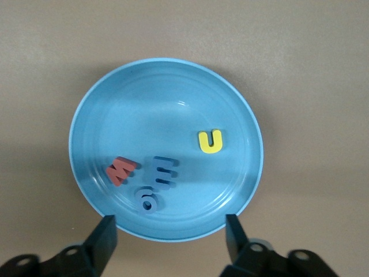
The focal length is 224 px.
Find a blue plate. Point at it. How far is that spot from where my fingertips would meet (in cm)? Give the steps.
Where the fingertips would meet: pixel (171, 220), depth: about 16.4 cm
Blue plate: pixel (162, 104), depth: about 23.2 cm
Ahead = object depth - fingertip depth = 23.2 - 16.4 = 6.8 cm
Right of the fingertips: about -1.4 cm
Down from the fingertips: about -9.6 cm
Straight-line distance = sqrt(ahead^2 + right^2 + down^2) = sqrt(6.8^2 + (-1.4)^2 + (-9.6)^2) = 11.8 cm
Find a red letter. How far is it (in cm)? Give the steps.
Position in the image: (121, 170)
Edges: (112, 162), (128, 176)
Size in the image = sqrt((128 - 112)^2 + (176 - 162)^2) = 21 px
Real size: about 2.4 cm
Depth = focal length * real size / size in the image = 224 * 2.4 / 21 = 25.6 cm
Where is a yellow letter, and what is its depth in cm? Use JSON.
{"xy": [210, 149], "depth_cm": 23.4}
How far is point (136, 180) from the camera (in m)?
0.257
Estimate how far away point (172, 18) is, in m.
0.213
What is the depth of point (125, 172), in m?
0.248
